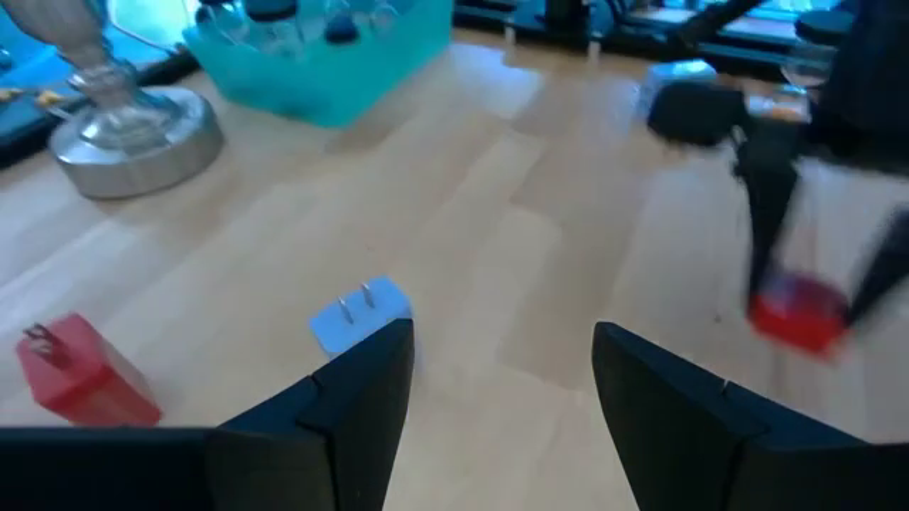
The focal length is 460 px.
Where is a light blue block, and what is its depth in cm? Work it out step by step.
Position in the image: (338, 327)
Edge pixels: (317, 337), (402, 292)
Size in pixels = √((402 - 317)² + (337 - 292)²) = 96 px
Actual size ≈ 4.6 cm
Depth = focal length · actual size / size in pixels = 460 · 4.6 / 96 = 22.0 cm
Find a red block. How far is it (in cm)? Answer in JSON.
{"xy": [797, 311], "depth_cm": 20.8}
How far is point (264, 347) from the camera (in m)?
0.278
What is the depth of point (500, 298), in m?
0.298
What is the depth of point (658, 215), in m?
0.349
